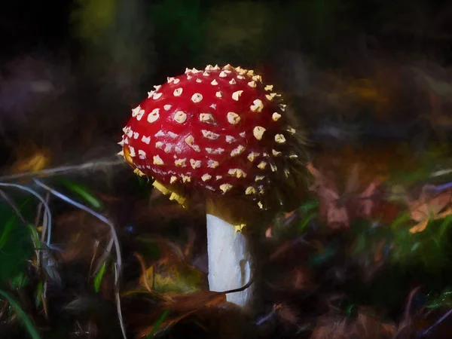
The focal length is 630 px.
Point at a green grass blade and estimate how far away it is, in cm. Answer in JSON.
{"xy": [82, 192], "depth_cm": 30.1}
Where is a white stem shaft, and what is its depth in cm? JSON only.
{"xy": [228, 260], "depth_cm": 26.7}
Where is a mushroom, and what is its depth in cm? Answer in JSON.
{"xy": [218, 157], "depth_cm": 22.9}
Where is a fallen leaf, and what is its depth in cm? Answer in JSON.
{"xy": [328, 200], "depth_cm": 32.6}
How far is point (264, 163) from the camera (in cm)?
23.4
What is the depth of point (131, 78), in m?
0.303
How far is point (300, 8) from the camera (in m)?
0.290
